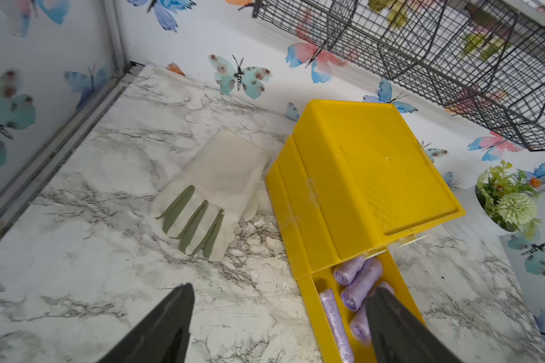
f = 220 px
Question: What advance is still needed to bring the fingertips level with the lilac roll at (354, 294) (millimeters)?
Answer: 195 mm

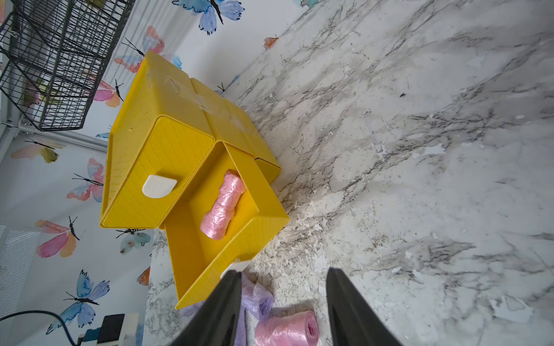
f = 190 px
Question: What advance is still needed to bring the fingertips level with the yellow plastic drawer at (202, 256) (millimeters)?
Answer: 167 mm

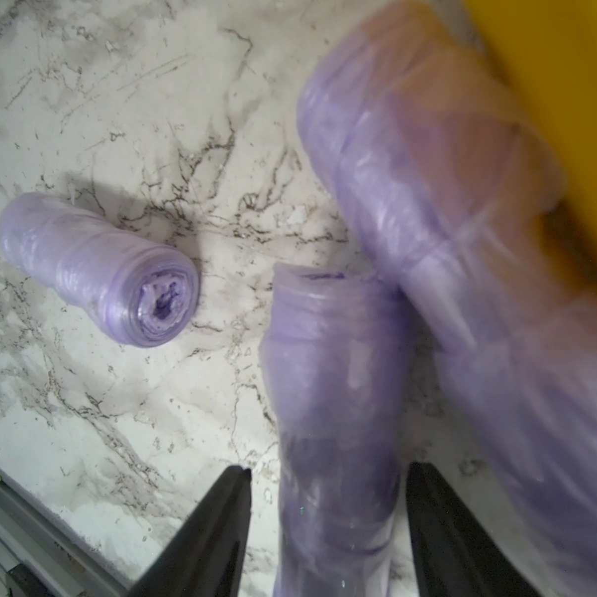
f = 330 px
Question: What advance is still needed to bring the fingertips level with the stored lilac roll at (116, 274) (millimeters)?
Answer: 37 mm

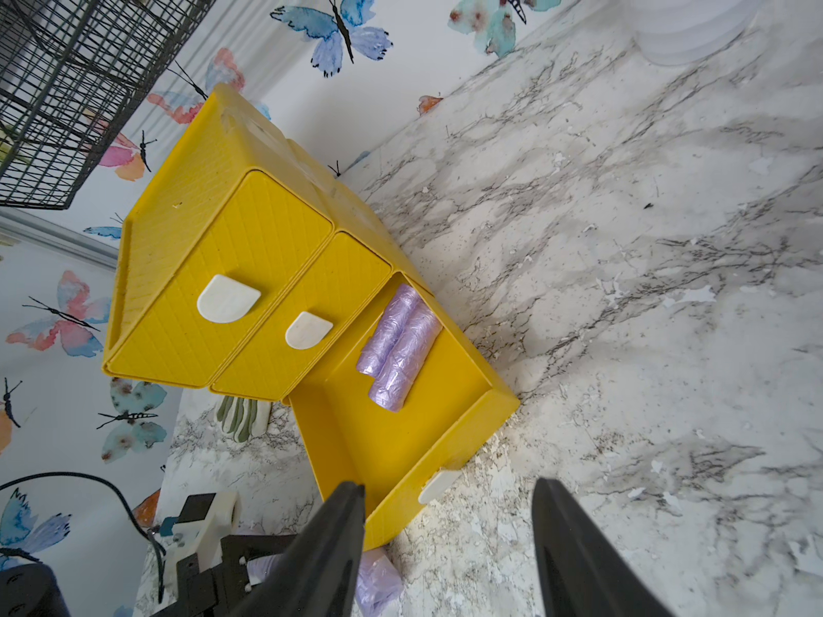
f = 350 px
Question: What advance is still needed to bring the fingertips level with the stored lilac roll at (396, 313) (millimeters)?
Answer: 262 mm

